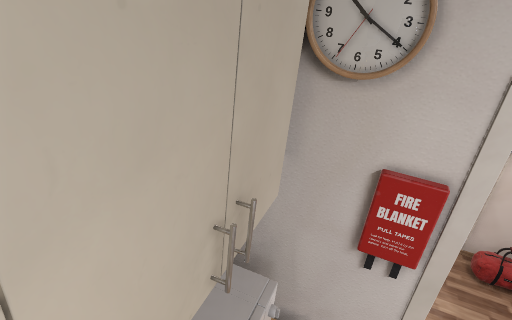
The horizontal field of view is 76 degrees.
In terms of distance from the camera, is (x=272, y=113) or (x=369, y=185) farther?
(x=369, y=185)

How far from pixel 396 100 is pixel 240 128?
0.499 m

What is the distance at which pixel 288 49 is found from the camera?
28.72 inches

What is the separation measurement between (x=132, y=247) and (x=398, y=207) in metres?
0.788

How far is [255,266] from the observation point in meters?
1.310

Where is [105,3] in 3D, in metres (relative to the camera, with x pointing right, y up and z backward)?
(-0.119, 0.124, -0.257)

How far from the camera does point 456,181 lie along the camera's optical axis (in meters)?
0.887

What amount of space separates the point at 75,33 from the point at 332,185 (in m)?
0.899

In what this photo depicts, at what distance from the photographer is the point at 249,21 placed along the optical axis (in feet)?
1.662

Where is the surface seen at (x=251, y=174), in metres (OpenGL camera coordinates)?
(-0.010, -0.032, -0.722)

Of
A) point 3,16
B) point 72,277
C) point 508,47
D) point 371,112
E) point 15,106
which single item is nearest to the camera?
point 3,16

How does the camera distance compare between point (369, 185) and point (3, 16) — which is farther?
point (369, 185)

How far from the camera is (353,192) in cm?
101.8

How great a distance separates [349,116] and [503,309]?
2.713 m

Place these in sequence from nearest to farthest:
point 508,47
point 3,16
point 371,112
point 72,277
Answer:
1. point 3,16
2. point 72,277
3. point 508,47
4. point 371,112

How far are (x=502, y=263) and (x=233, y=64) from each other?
3.189 m

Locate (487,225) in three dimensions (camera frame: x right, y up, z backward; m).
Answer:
(2.095, -0.593, -2.946)

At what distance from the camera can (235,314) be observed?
3.141 ft

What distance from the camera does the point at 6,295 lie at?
0.245 m

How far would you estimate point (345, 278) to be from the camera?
3.803 feet

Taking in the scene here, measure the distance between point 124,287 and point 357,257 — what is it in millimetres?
895

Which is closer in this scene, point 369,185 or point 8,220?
point 8,220

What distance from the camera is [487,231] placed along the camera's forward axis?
116.80 inches
